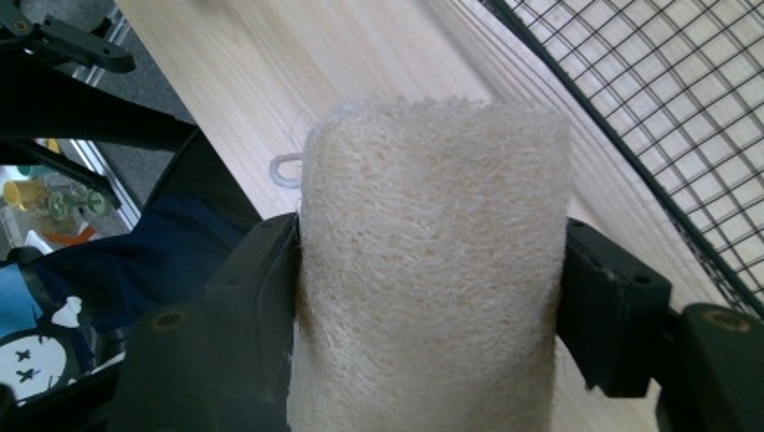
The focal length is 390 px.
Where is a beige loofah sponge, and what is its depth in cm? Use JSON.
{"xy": [429, 270], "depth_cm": 7.2}
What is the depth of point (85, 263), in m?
0.391
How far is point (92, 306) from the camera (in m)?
0.357
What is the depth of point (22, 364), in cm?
33.7
